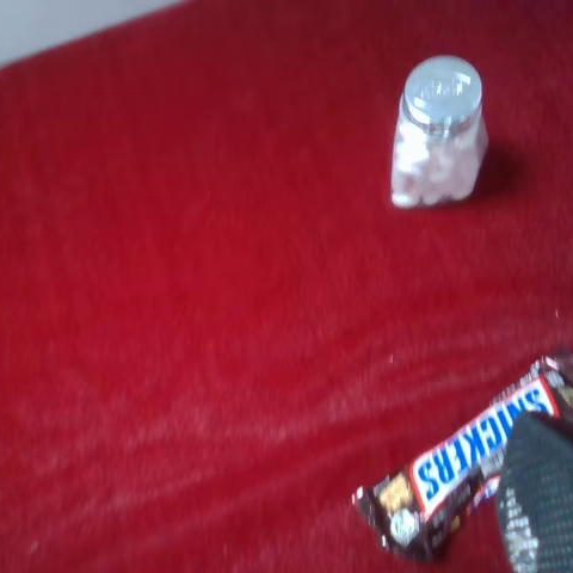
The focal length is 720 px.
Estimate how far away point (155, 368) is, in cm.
37.6
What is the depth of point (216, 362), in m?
0.370
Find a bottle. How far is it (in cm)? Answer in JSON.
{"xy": [439, 140], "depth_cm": 31.4}
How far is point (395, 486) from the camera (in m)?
0.320
